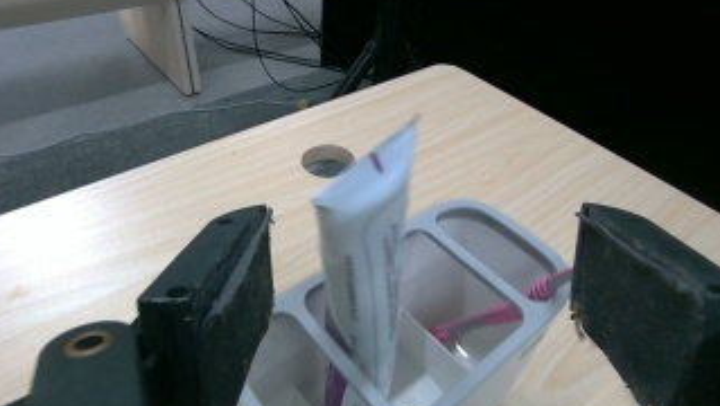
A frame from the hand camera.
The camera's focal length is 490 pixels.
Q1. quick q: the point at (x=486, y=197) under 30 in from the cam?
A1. Yes.

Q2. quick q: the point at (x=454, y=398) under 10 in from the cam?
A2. Yes.

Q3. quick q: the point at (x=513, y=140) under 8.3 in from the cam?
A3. No.

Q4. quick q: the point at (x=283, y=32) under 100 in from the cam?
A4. Yes.

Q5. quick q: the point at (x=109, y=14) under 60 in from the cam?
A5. No.

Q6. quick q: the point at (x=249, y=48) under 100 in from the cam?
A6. Yes.

